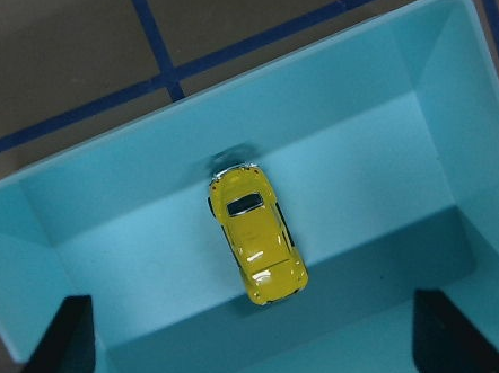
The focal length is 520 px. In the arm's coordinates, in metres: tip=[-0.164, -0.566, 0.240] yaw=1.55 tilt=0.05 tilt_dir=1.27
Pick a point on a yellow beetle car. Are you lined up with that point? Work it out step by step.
Yellow beetle car: at (243, 200)
Spot straight below the gripper: (214, 160)
Offset right in the picture ~ 0.018 m
Offset up in the picture ~ -0.022 m
Picture right, in the arm's axes = (cos(yaw), sin(yaw)) = (cos(1.55), sin(1.55)) = (0.021, 1.000)
Picture up, in the arm's axes = (-sin(yaw), cos(yaw)) = (-1.000, 0.021)
Move = offset right * picture right + offset up * picture up = 0.018 * (0.021, 1.000) + (-0.022) * (-1.000, 0.021) = (0.022, 0.018) m
Goal = tip + move = (-0.164, -0.566) + (0.022, 0.018) = (-0.142, -0.548) m
Length of the move = sqrt(0.022**2 + 0.018**2) = 0.028 m
Lined up (within 0.02 m)? 0.028 >= 0.02, so no
